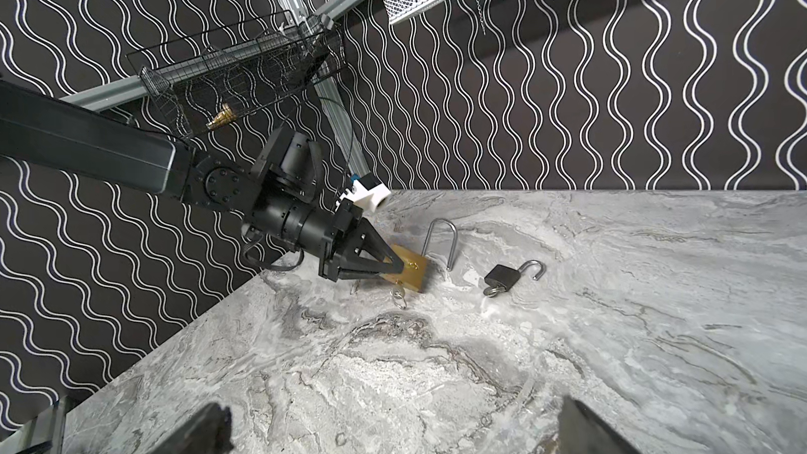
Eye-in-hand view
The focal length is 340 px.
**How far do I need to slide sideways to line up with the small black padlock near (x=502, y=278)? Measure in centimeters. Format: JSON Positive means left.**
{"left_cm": -13.4}

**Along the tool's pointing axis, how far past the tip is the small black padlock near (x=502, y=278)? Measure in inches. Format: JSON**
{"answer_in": 10.6}

